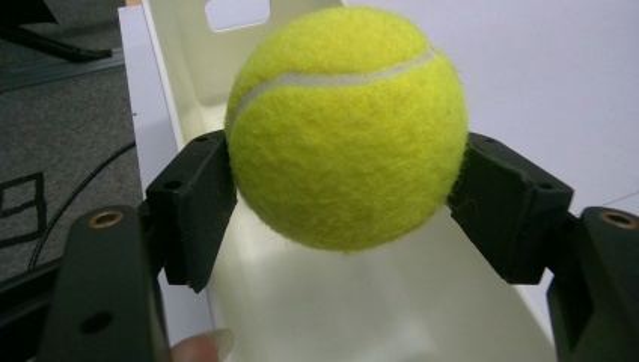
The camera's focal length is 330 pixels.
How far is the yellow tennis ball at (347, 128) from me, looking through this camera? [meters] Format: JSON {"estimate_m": 0.059}
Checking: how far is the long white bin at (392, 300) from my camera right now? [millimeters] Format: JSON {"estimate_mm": 185}
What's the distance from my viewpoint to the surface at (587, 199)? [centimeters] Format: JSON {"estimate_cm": 23.0}
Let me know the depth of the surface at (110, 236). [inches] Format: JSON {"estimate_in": 2.4}
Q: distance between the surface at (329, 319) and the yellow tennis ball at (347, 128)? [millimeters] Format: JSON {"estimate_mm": 151}
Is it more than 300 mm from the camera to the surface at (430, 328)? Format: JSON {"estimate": false}
